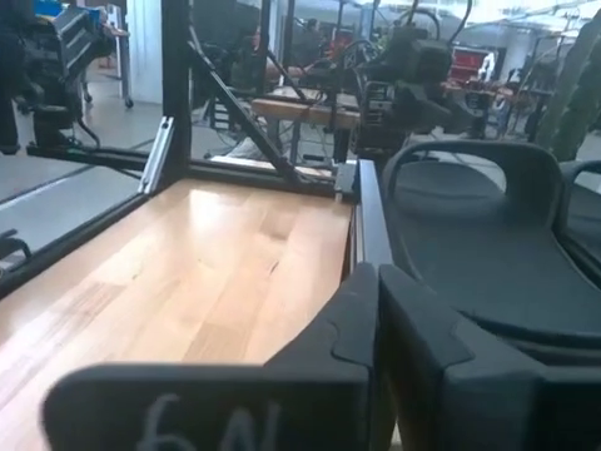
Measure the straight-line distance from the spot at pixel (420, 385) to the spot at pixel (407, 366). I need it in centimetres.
roughly 0.7 cm

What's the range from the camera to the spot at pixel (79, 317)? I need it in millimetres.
roughly 382 mm

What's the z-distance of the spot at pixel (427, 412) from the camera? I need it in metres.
roughly 0.064 m

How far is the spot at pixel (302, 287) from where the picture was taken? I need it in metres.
roughly 0.460 m

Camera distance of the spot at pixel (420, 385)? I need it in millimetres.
roughly 67 mm

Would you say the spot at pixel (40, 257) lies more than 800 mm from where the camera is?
no

